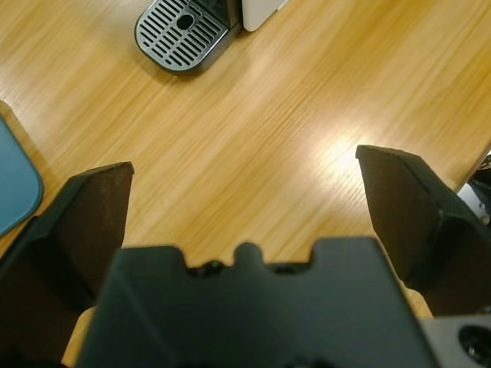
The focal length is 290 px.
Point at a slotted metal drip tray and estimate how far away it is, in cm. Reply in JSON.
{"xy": [178, 32], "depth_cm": 30.0}
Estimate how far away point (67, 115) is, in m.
0.321
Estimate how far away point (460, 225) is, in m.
0.073
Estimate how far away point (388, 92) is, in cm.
31.3
